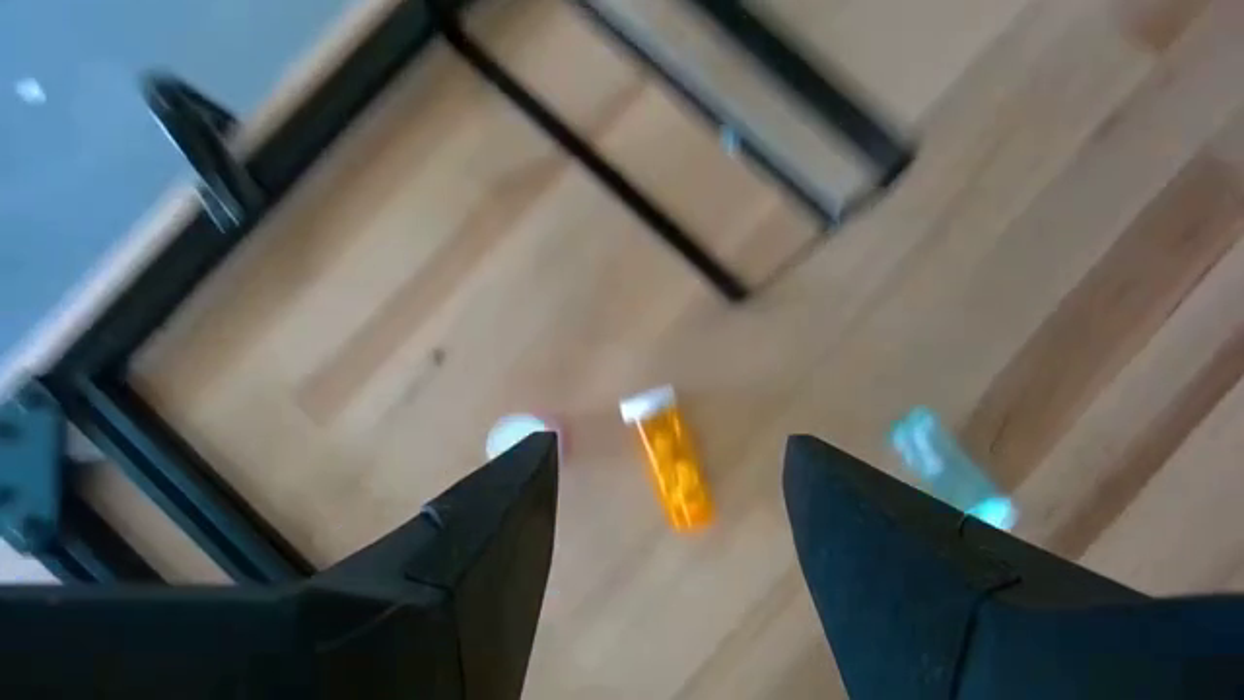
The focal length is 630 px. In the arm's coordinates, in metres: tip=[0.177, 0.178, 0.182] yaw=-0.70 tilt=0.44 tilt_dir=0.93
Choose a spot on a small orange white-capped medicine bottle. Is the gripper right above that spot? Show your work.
Small orange white-capped medicine bottle: pixel (669, 461)
Where the gripper would land: (659, 431)
Offset right in the image ≈ 0.004 m
Offset up in the image ≈ -0.015 m
Image right, in the arm's axes = (cos(yaw), sin(yaw)) = (cos(-0.70), sin(-0.70)) = (0.765, -0.644)
Image up, in the arm's axes = (-sin(yaw), cos(yaw)) = (0.644, 0.765)
Move = offset right · image right + offset up · image up = 0.004 · (0.765, -0.644) + (-0.015) · (0.644, 0.765) = (-0.007, -0.014) m
New position = tip + move = (0.177, 0.178) + (-0.007, -0.014) = (0.170, 0.164) m
Length of the move = √((-0.007)² + (-0.014)²) = 0.016 m
Lined up (within 0.02 m)? 0.016 < 0.02, so yes
